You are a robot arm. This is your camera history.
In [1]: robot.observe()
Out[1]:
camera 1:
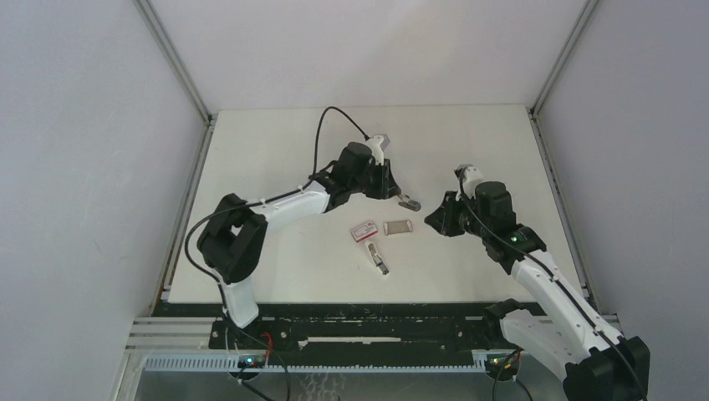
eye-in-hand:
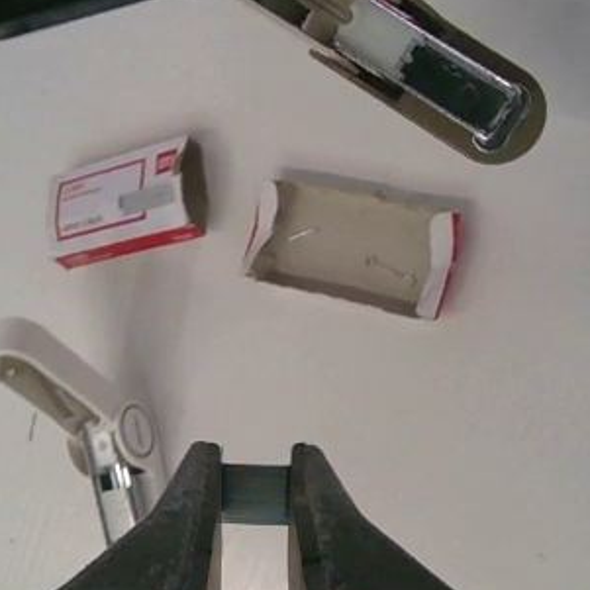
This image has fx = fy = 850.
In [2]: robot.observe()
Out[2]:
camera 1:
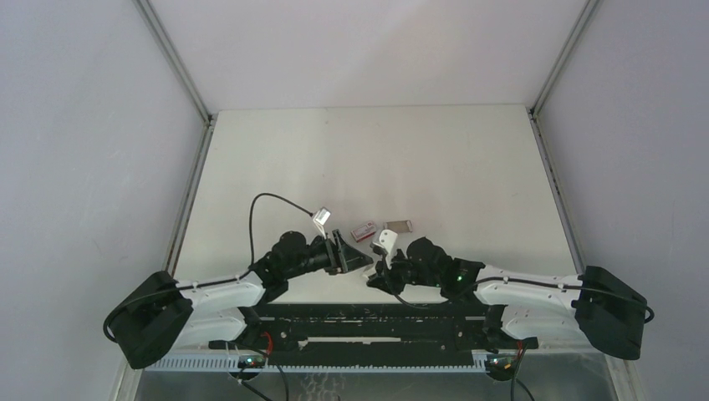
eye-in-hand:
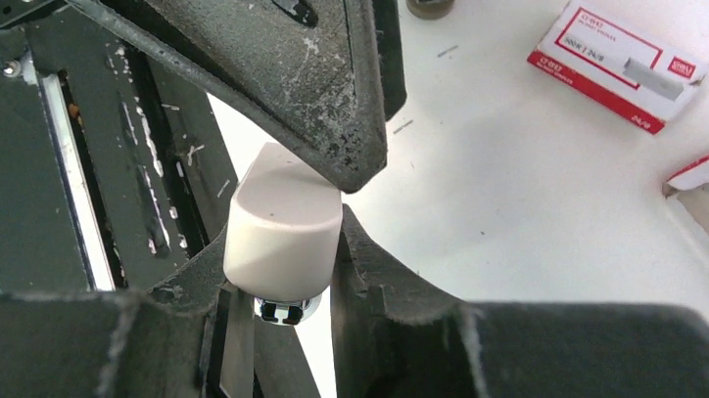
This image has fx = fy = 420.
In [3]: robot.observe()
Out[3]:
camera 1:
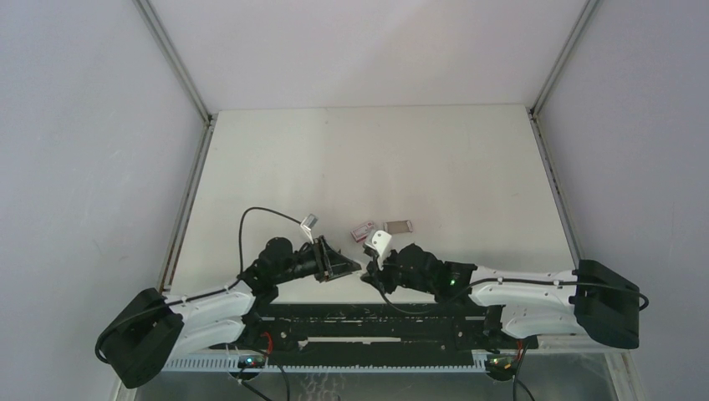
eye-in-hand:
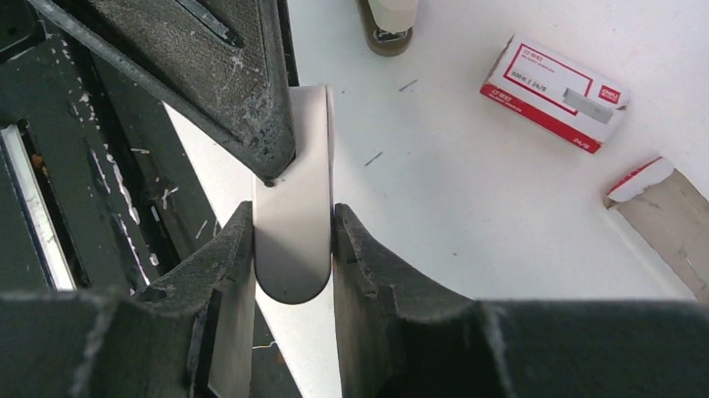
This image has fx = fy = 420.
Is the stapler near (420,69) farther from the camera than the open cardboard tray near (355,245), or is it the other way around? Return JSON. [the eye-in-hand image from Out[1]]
{"estimate": "open cardboard tray"}
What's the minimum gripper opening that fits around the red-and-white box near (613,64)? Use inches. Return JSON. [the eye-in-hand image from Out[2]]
{"estimate_in": 1.5}
